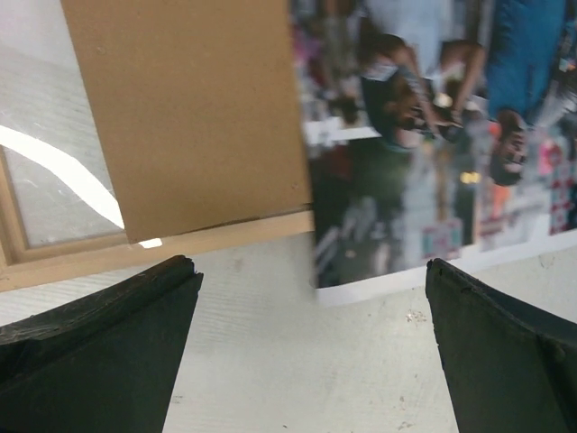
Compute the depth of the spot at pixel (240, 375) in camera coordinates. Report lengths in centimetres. About 29.0 centimetres from the camera.
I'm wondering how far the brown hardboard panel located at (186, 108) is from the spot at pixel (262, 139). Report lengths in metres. approx 0.050 metres
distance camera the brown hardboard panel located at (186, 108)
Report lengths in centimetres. Somewhere near 24.3 centimetres.
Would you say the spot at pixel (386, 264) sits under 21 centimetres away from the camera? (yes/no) No.
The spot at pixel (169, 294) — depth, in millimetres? Roughly 126 millimetres.
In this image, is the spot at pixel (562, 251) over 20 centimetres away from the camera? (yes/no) Yes.
